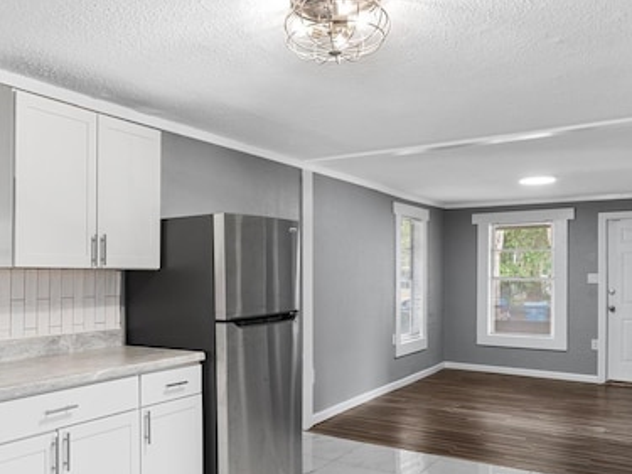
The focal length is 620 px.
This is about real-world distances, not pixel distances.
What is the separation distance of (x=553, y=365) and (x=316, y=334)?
3.82 meters

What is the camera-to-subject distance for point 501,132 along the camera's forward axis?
4381 millimetres

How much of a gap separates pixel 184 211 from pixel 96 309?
0.94 m

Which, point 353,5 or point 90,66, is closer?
point 353,5

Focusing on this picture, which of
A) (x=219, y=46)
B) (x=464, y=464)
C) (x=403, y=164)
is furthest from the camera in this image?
(x=403, y=164)

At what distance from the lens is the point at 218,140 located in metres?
4.26

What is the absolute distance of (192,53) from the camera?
2724mm

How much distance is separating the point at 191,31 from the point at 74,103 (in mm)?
1047

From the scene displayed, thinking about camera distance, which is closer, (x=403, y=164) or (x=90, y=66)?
(x=90, y=66)

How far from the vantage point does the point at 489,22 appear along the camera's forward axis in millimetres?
2554

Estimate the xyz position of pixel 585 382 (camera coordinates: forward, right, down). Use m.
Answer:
(7.65, 3.08, 1.69)

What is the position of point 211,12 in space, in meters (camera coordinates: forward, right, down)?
(2.33, -0.39, -0.83)

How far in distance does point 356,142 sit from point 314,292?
1.44m

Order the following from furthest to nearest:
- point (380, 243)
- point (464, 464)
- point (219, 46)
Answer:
1. point (380, 243)
2. point (464, 464)
3. point (219, 46)

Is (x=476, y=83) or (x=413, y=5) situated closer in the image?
(x=413, y=5)

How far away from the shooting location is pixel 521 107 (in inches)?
148

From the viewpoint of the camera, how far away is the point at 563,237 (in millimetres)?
7881

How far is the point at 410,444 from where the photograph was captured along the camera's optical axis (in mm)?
4785

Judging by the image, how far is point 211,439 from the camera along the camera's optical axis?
306cm

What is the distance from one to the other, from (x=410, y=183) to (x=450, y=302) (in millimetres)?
2519

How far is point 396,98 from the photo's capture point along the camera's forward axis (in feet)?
11.6

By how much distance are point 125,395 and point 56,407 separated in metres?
0.38

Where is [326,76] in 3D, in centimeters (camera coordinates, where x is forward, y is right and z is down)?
(312, 4, -77)
